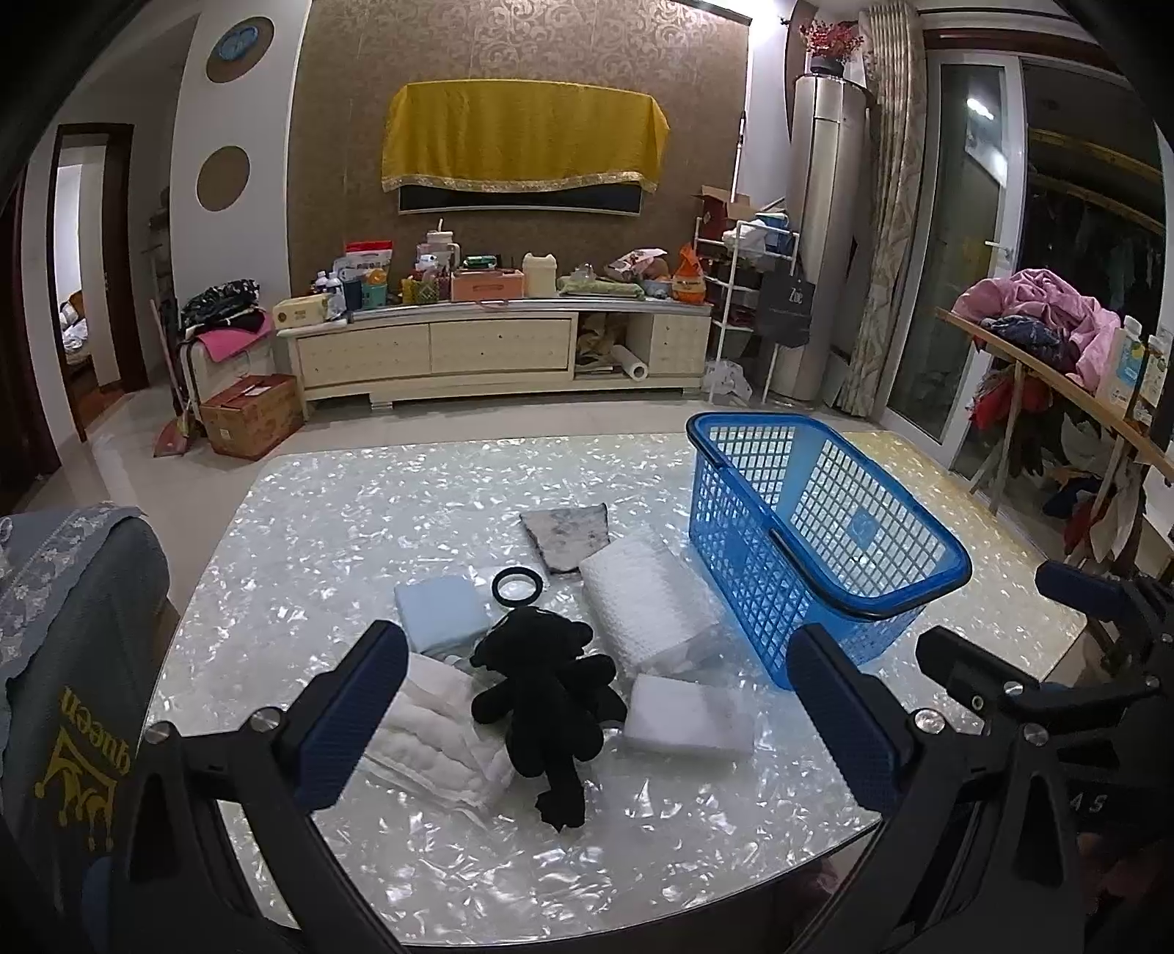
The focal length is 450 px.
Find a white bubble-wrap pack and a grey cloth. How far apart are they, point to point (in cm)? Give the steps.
White bubble-wrap pack: pixel (650, 610), depth: about 35.4 cm
Grey cloth: pixel (567, 536), depth: about 45.9 cm
Offset across the image: about 8.8 cm
Depth offset = 45.9 - 35.4 = 10.5 cm
Total distance = sqrt(offset across the image^2 + depth offset^2) = sqrt(8.8^2 + 10.5^2) = 13.7 cm
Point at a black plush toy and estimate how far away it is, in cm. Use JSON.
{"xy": [547, 698], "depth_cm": 26.9}
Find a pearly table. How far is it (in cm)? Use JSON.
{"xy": [309, 529], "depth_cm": 43.8}
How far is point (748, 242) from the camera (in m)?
1.577
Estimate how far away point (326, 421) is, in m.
1.559
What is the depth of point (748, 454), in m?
0.463
